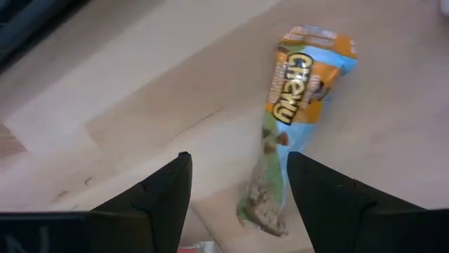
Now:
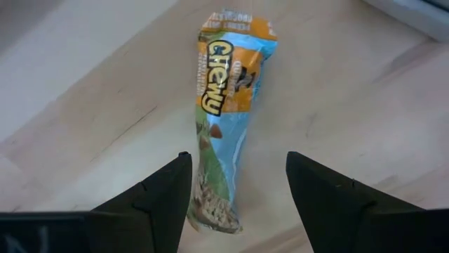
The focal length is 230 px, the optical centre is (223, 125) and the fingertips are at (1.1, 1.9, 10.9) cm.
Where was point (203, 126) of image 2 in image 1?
[270, 132]
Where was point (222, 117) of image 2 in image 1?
[292, 126]
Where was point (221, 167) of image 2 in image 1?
[281, 173]
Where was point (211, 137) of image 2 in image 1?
[278, 143]
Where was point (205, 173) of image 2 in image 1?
[265, 176]
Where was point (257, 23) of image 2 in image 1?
[340, 40]
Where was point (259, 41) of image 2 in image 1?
[339, 58]
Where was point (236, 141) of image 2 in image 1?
[298, 149]
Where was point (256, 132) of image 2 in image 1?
[322, 144]
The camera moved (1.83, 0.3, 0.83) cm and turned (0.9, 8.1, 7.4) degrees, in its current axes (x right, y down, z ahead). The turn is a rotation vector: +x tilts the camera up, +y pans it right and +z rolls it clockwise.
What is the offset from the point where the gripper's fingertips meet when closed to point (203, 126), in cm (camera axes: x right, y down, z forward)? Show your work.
Same point in image 1: (270, 132)
Lens distortion: small
Corrected for the turn = (270, 132) rotated by (-0.9, -8.1, -7.4) degrees = (238, 132)
Shift in x = 238 - 203 = 35 px
Pixels from centre = 238 - 223 = 15 px
Depth = (focal length × move right - pixels from centre × move ahead) / shift = (230 × 1.83 - 15 × 0.83) / 35 = (420.9 - 12.45) / 35 = 408.45 / 35 = 11.7 cm
Right of the camera = (x - centre x) × depth / focal length = (203 - 223) × 11.7 / 230 = -1.0 cm
Down from the camera = (y - centre y) × depth / focal length = (126 - 125) × 11.7 / 230 = 0.1 cm
Offset = (right, down, depth) - fingertips = (-1.0, 0.1, 11.7) - (1.1, 1.9, 10.9) = (-2.1, -1.8, 0.8) cm
Between the fingers? maybe
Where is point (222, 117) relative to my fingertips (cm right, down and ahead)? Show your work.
Same point in image 1: (292, 126)
Lens distortion: small
Corrected for the turn = (292, 126) rotated by (-0.9, -8.1, -7.4) degrees = (258, 123)
Shift in x = 258 - 222 = 36 px
Pixels from centre = 258 - 223 = 35 px
Depth = (focal length × move right - pixels from centre × move ahead) / shift = (230 × 1.83 - 35 × 0.83) / 36 = (420.9 - 29.05) / 36 = 391.85 / 36 = 10.9 cm
Right of the camera = (x - centre x) × depth / focal length = (222 - 223) × 10.9 / 230 = 0.0 cm
Down from the camera = (y - centre y) × depth / focal length = (117 - 125) × 10.9 / 230 = -0.4 cm
Offset = (right, down, depth) - fingertips = (0.0, -0.4, 10.9) - (1.1, 1.9, 10.9) = (-1.1, -2.3, 0.0) cm
Between the fingers? no
